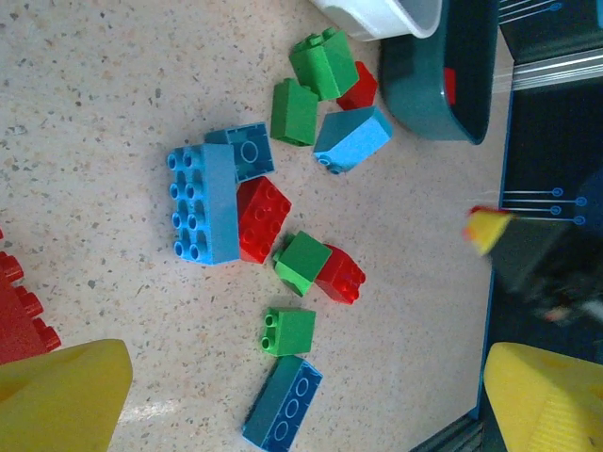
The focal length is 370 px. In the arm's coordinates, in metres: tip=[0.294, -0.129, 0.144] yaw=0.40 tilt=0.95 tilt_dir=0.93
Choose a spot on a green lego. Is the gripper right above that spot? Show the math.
Green lego: at (289, 325)
Spot straight below the gripper: (98, 286)
Gap right in the picture ≈ 0.123 m
Gap up in the picture ≈ -0.045 m
Picture right, in the arm's axes = (cos(yaw), sin(yaw)) = (cos(0.40), sin(0.40)) = (0.921, 0.389)
Picture up, in the arm's axes = (-sin(yaw), cos(yaw)) = (-0.389, 0.921)
Move = gap right × picture right + gap up × picture up = 0.123 × (0.921, 0.389) + (-0.045) × (-0.389, 0.921) = (0.131, 0.006) m
Target = tip + move = (0.294, -0.129) + (0.131, 0.006) = (0.425, -0.123) m
Length of the move = √(0.131² + 0.006²) = 0.131 m
Lined up (within 0.02 m)? 0.131 ≥ 0.02, so no
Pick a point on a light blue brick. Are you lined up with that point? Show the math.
Light blue brick: at (203, 187)
Spot straight below the gripper: (98, 286)
Gap right in the picture ≈ 0.041 m
Gap up in the picture ≈ 0.049 m
Picture right, in the arm's axes = (cos(yaw), sin(yaw)) = (cos(0.40), sin(0.40)) = (0.921, 0.389)
Picture up, in the arm's axes = (-sin(yaw), cos(yaw)) = (-0.389, 0.921)
Move = gap right × picture right + gap up × picture up = 0.041 × (0.921, 0.389) + 0.049 × (-0.389, 0.921) = (0.019, 0.061) m
Target = tip + move = (0.294, -0.129) + (0.019, 0.061) = (0.313, -0.068) m
Length of the move = √(0.019² + 0.061²) = 0.064 m
Lined up (within 0.02 m)? 0.064 ≥ 0.02, so no
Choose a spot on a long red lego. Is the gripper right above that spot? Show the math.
Long red lego: at (265, 207)
Spot straight below the gripper: (98, 286)
Gap right in the picture ≈ 0.093 m
Gap up in the picture ≈ 0.039 m
Picture right, in the arm's axes = (cos(yaw), sin(yaw)) = (cos(0.40), sin(0.40)) = (0.921, 0.389)
Picture up, in the arm's axes = (-sin(yaw), cos(yaw)) = (-0.389, 0.921)
Move = gap right × picture right + gap up × picture up = 0.093 × (0.921, 0.389) + 0.039 × (-0.389, 0.921) = (0.070, 0.072) m
Target = tip + move = (0.294, -0.129) + (0.070, 0.072) = (0.364, -0.057) m
Length of the move = √(0.070² + 0.072²) = 0.100 m
Lined up (within 0.02 m)? 0.100 ≥ 0.02, so no
